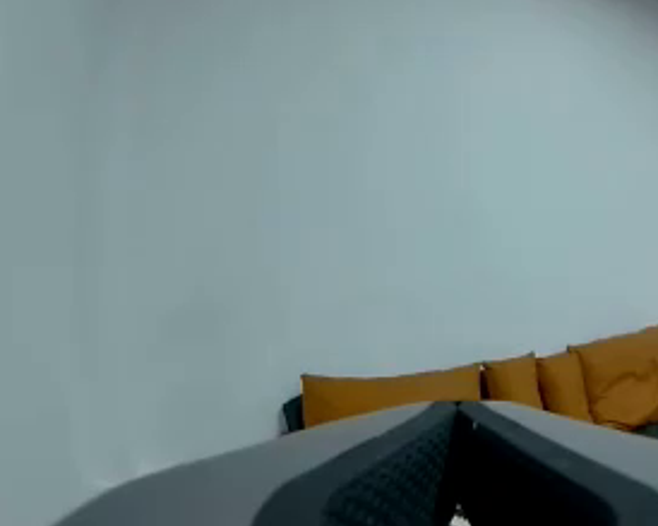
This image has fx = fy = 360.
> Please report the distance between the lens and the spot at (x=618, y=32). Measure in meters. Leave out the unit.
1.183
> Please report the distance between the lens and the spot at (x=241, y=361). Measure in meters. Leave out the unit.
1.150
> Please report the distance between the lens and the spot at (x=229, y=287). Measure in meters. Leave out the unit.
1.152
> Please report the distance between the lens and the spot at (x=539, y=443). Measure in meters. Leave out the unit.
0.073
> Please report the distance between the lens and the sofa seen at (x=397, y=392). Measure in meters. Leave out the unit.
1.000
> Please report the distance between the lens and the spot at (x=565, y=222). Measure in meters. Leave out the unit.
1.164
